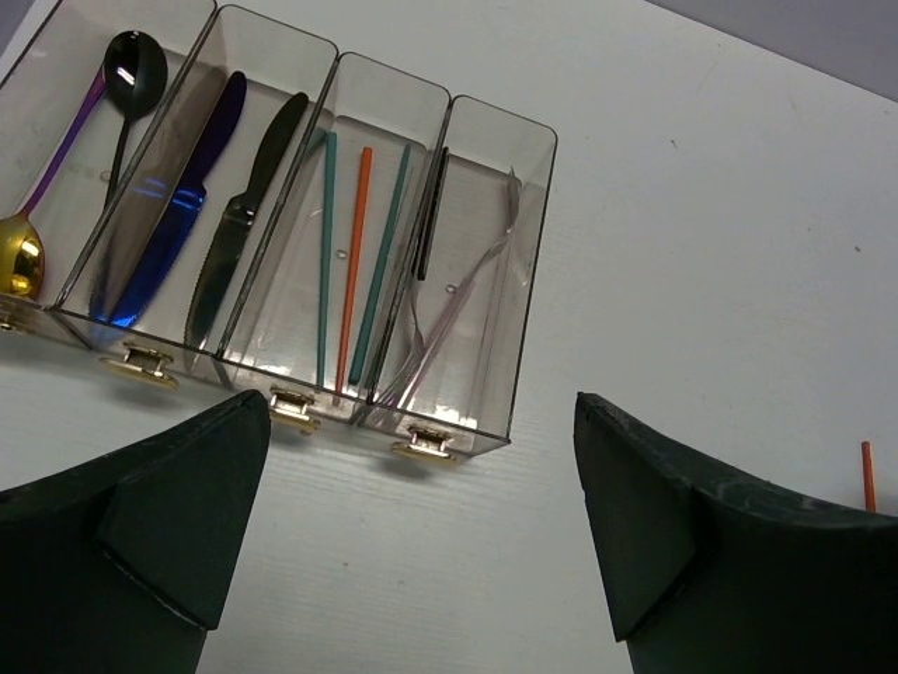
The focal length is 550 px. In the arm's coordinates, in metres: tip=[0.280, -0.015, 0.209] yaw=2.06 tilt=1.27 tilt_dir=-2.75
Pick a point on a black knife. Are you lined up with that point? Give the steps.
Black knife: pixel (250, 204)
Where the gripper would land, going straight down: (334, 487)
Error right in the picture ~ -0.070 m
Error up in the picture ~ 0.181 m
Picture right, in the arm's axes = (cos(yaw), sin(yaw)) = (cos(2.06), sin(2.06)) = (-0.470, 0.883)
Picture up, in the arm's axes = (-sin(yaw), cos(yaw)) = (-0.883, -0.470)
Move = error right * picture right + error up * picture up = -0.070 * (-0.470, 0.883) + 0.181 * (-0.883, -0.470) = (-0.127, -0.147) m
Target = tip + move = (0.280, -0.015) + (-0.127, -0.147) = (0.153, -0.162) m
Distance to move = sqrt((-0.127)**2 + (-0.147)**2) = 0.194 m
Lined up (within 0.02 m)? 0.194 >= 0.02, so no
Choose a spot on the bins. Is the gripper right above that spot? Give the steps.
Bins: pixel (524, 288)
Where the gripper would land, going straight down: (334, 487)
Error right in the picture ~ 0.112 m
Error up in the picture ~ 0.130 m
Picture right, in the arm's axes = (cos(yaw), sin(yaw)) = (cos(2.06), sin(2.06)) = (-0.470, 0.883)
Picture up, in the arm's axes = (-sin(yaw), cos(yaw)) = (-0.883, -0.470)
Move = error right * picture right + error up * picture up = 0.112 * (-0.470, 0.883) + 0.130 * (-0.883, -0.470) = (-0.167, 0.038) m
Target = tip + move = (0.280, -0.015) + (-0.167, 0.038) = (0.113, 0.023) m
Distance to move = sqrt((-0.167)**2 + 0.038**2) = 0.171 m
Lined up (within 0.02 m)? 0.171 >= 0.02, so no
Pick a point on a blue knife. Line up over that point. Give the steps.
Blue knife: pixel (157, 232)
Where the gripper would land, going straight down: (334, 487)
Error right in the picture ~ -0.123 m
Error up in the picture ~ 0.152 m
Picture right, in the arm's axes = (cos(yaw), sin(yaw)) = (cos(2.06), sin(2.06)) = (-0.470, 0.883)
Picture up, in the arm's axes = (-sin(yaw), cos(yaw)) = (-0.883, -0.470)
Move = error right * picture right + error up * picture up = -0.123 * (-0.470, 0.883) + 0.152 * (-0.883, -0.470) = (-0.076, -0.180) m
Target = tip + move = (0.280, -0.015) + (-0.076, -0.180) = (0.204, -0.195) m
Distance to move = sqrt((-0.076)**2 + (-0.180)**2) = 0.195 m
Lined up already (within 0.02 m)? 0.195 >= 0.02, so no
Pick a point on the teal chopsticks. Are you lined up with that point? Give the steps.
Teal chopsticks: pixel (327, 239)
Where the gripper would land, going straight down: (334, 487)
Error right in the picture ~ -0.018 m
Error up in the picture ~ 0.162 m
Picture right, in the arm's axes = (cos(yaw), sin(yaw)) = (cos(2.06), sin(2.06)) = (-0.470, 0.883)
Picture up, in the arm's axes = (-sin(yaw), cos(yaw)) = (-0.883, -0.470)
Move = error right * picture right + error up * picture up = -0.018 * (-0.470, 0.883) + 0.162 * (-0.883, -0.470) = (-0.135, -0.092) m
Target = tip + move = (0.280, -0.015) + (-0.135, -0.092) = (0.145, -0.107) m
Distance to move = sqrt((-0.135)**2 + (-0.092)**2) = 0.163 m
Lined up (within 0.02 m)? 0.163 >= 0.02, so no
